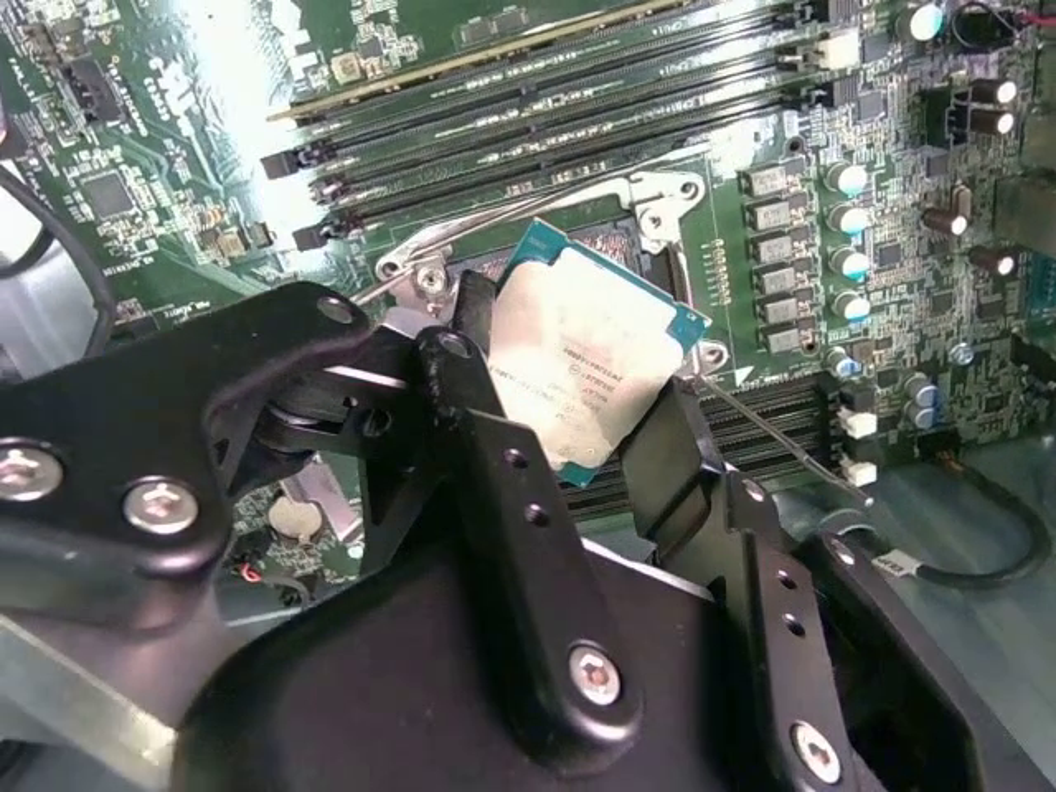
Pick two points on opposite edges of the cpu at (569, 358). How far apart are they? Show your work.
Physical size ≈ 4.2 cm
Endpoints: (493, 311), (649, 408)
Apparent size = √((649 − 493)² + (408 − 311)²) = 184 px
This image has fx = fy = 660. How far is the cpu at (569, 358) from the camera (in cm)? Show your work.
Depth = focal length × physical size ÷ apparent size = 660 × 4.2 ÷ 184 = 15.1 cm
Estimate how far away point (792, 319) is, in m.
0.214
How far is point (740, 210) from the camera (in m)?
0.200
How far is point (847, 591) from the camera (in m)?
0.104
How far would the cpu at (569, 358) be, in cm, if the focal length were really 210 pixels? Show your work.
Depth = focal length × physical size ÷ apparent size = 210 × 4.2 ÷ 184 = 4.8 cm
